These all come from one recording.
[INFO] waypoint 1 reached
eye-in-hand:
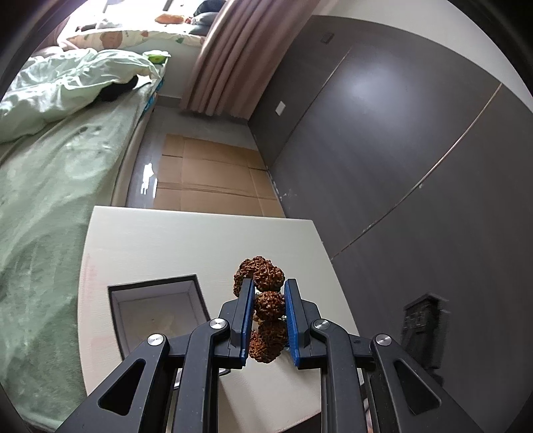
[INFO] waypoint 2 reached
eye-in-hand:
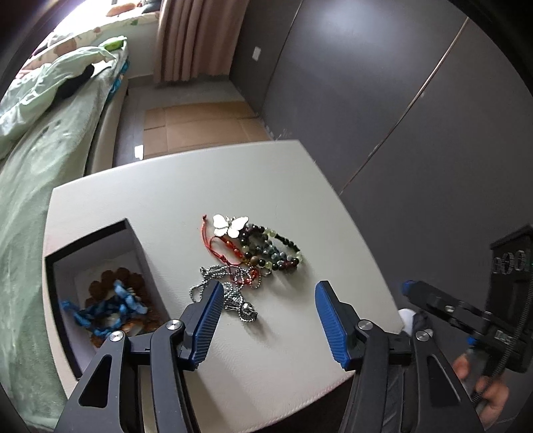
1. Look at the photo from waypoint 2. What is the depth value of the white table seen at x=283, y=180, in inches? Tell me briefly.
11.2 inches from the camera.
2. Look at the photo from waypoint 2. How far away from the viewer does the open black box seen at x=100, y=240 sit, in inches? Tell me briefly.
The camera is 5.4 inches from the open black box seen at x=100, y=240.
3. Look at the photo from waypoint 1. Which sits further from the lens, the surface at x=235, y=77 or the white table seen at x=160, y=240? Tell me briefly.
The surface at x=235, y=77 is deeper.
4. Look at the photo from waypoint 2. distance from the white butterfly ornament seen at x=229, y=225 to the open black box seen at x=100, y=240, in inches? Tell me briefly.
Roughly 5.4 inches in a straight line.
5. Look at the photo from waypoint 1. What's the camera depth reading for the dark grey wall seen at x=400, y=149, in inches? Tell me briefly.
About 21.7 inches from the camera.
